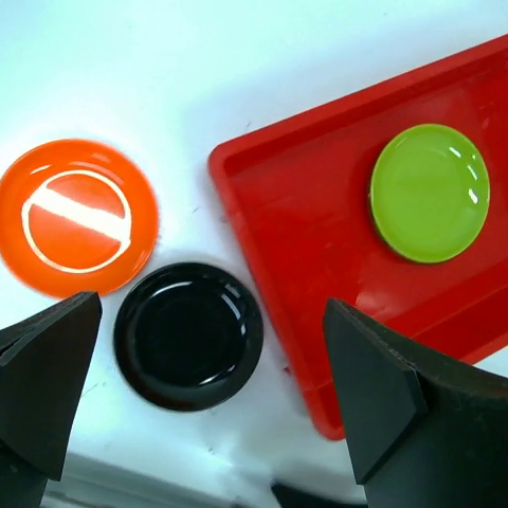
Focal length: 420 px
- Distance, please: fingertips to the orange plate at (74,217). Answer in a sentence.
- The gap from the gripper tips to the orange plate at (74,217) is around 29.2cm.
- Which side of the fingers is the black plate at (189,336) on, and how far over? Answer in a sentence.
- The left/right displacement of the black plate at (189,336) relative to the tool tip is 3.1cm left.
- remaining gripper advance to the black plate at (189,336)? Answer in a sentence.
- Looking down the gripper's axis, the fingertips are behind the black plate at (189,336) by 12.4cm.
